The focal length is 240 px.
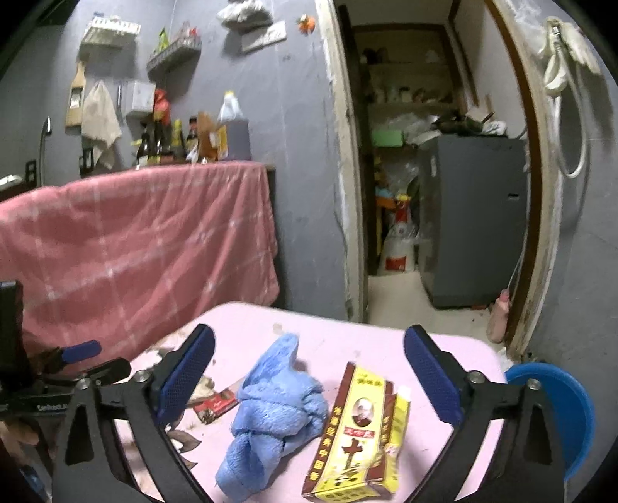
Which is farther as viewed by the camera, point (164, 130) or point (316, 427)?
point (164, 130)

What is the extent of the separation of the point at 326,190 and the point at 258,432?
0.66 metres

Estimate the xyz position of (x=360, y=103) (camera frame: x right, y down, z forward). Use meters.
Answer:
(0.351, -1.002, 1.275)

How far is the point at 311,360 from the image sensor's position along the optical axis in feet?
0.86

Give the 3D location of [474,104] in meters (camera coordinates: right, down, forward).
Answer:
(1.239, -1.135, 1.148)

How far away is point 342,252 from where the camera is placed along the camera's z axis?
0.74 m

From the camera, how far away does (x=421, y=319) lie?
3.425 feet

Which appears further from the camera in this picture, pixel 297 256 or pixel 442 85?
pixel 442 85

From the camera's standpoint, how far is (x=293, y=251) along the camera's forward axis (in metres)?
0.80

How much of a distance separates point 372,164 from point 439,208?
61.7 centimetres

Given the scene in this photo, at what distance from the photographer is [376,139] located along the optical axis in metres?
1.55

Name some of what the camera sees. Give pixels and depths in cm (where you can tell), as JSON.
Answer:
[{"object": "blue basin", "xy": [556, 406]}, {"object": "pink cloth", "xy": [135, 240], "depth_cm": 29.5}, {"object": "blue cloth", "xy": [278, 402], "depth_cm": 14.5}, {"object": "open doorway", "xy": [425, 194], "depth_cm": 117.2}, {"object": "yellow box", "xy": [355, 430], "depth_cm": 15.5}, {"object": "red packet", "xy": [216, 404], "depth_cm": 19.1}]

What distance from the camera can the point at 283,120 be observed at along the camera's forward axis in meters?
0.65

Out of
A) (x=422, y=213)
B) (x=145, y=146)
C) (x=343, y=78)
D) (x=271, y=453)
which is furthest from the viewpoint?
(x=422, y=213)

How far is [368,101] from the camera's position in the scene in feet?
5.13

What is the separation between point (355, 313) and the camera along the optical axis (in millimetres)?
817

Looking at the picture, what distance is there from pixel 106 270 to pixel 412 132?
6.165 ft

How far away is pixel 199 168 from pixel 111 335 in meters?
0.34
